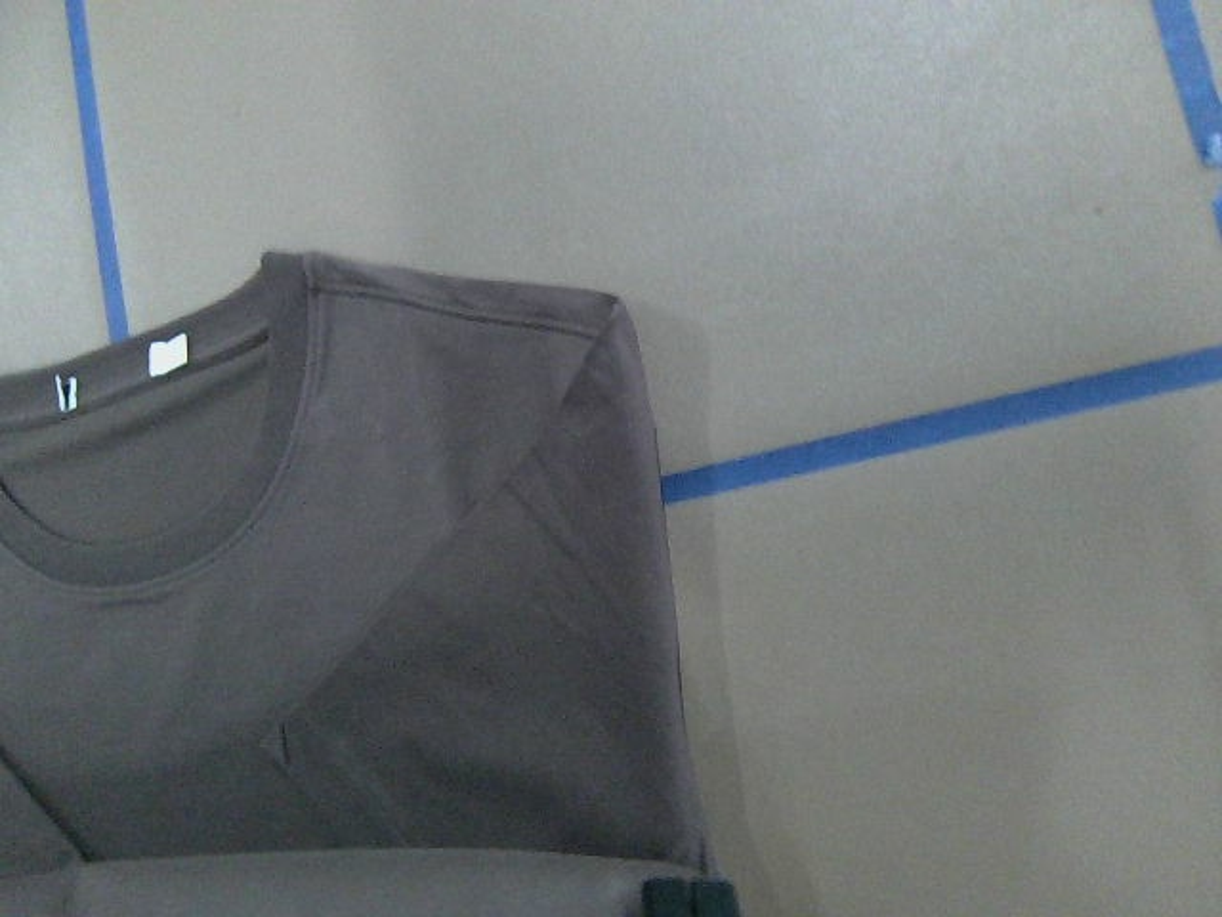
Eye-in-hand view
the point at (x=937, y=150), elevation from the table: 0.000 m
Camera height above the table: 0.290 m
